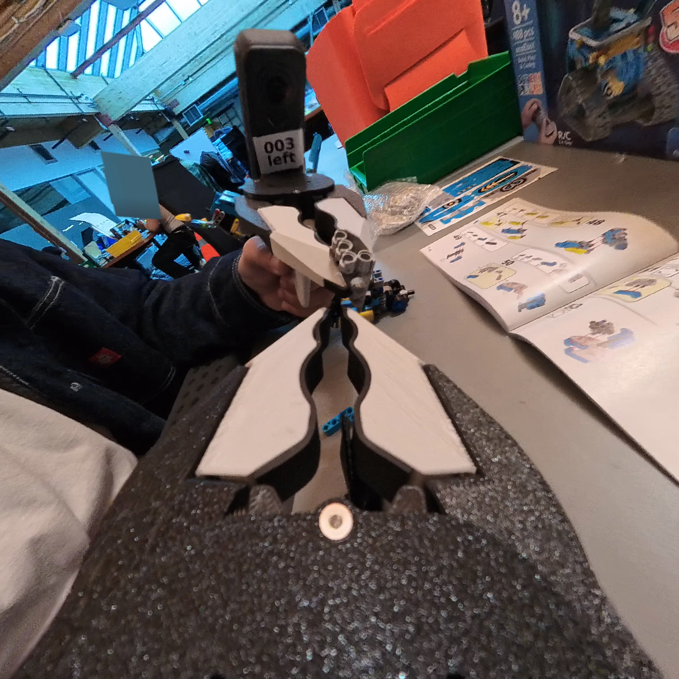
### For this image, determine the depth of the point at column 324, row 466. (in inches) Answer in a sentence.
The distance between the lens and the point at column 324, row 466 is 8.8 in.

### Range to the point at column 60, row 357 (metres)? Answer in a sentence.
Along the camera's viewing axis, the point at column 60, row 357 is 0.313 m out.

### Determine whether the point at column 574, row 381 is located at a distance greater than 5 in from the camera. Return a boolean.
True

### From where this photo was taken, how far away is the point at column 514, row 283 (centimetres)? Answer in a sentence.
Seen from the camera, the point at column 514, row 283 lies at a depth of 23.6 cm.

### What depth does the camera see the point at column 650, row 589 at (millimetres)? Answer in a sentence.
The camera is separated from the point at column 650, row 589 by 116 mm.

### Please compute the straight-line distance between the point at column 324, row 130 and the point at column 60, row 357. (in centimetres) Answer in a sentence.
The actual distance between the point at column 324, row 130 and the point at column 60, row 357 is close to 301.9 cm.

